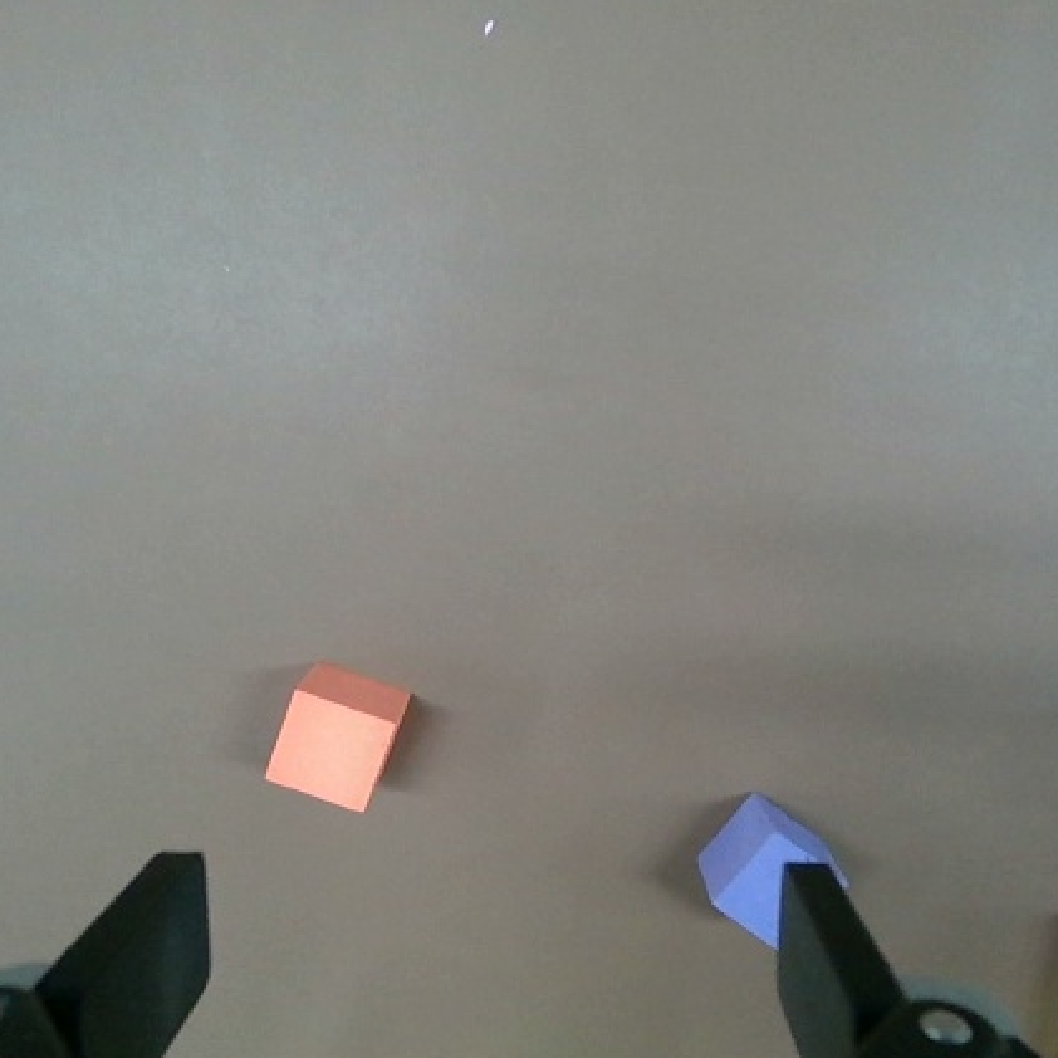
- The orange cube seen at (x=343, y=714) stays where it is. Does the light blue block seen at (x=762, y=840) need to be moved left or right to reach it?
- left
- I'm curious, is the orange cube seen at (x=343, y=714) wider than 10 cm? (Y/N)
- N
